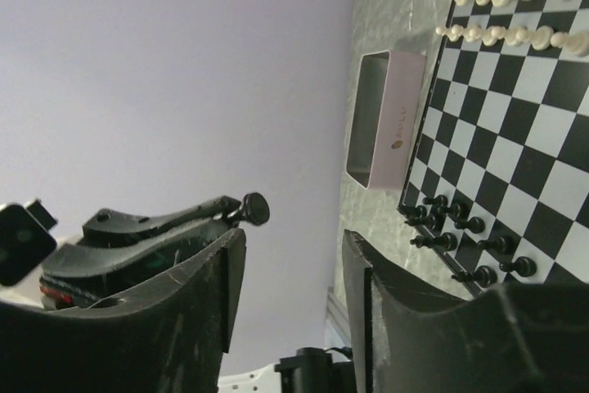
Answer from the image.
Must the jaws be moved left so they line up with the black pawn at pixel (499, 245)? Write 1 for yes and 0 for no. 0
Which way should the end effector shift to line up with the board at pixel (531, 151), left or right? right
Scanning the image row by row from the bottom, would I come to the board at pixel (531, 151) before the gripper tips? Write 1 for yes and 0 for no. 0
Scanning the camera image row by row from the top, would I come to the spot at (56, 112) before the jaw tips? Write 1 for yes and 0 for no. 1
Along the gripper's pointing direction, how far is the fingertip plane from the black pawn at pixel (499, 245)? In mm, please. 72 mm
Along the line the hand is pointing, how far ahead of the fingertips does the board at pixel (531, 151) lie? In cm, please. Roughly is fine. 12 cm
